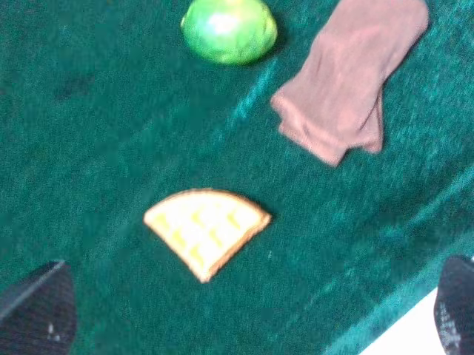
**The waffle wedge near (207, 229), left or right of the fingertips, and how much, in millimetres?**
In the left-right direction, the waffle wedge near (207, 229) is displaced from the claw by 33 millimetres left.

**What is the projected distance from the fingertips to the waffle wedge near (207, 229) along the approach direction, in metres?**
The fingertips would draw level with the waffle wedge near (207, 229) after a forward move of 0.261 metres.

